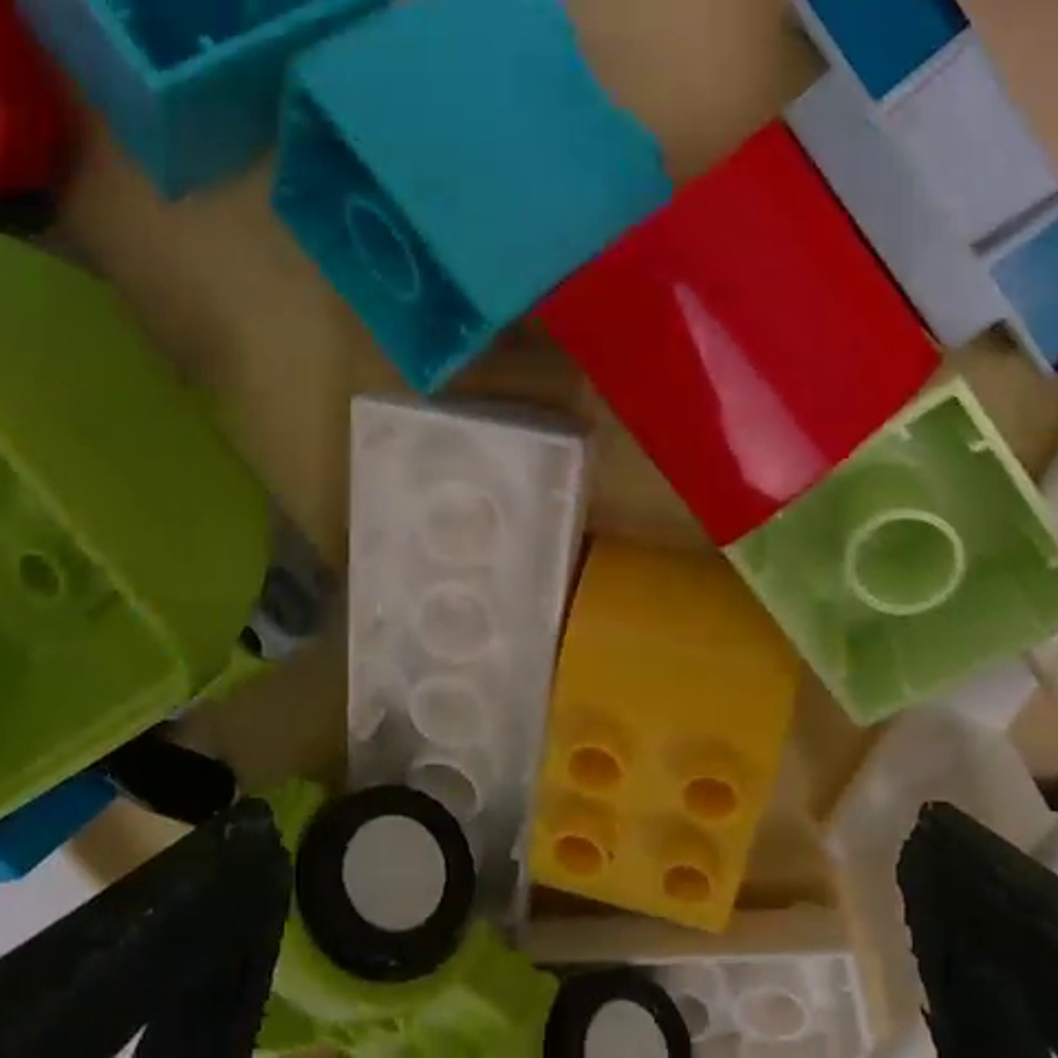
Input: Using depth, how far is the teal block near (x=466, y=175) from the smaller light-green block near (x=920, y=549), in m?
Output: Around 0.065 m.
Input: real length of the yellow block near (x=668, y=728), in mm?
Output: Around 56 mm.
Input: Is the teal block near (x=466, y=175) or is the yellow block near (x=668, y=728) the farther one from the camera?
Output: The yellow block.
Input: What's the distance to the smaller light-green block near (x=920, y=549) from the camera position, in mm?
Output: Around 100 mm.
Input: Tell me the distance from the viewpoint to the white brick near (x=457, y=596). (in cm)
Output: Around 12.4 cm.
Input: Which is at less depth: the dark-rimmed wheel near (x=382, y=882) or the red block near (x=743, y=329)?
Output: The red block.
